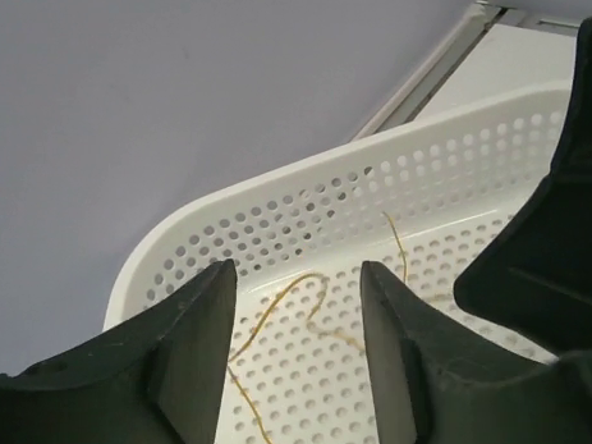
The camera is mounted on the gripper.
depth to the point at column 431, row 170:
34.3 cm
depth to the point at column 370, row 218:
36.4 cm
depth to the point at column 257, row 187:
33.3 cm
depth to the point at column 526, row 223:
15.4 cm
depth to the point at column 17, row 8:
23.5 cm
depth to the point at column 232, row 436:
31.8 cm
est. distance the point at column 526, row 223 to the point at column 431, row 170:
19.3 cm
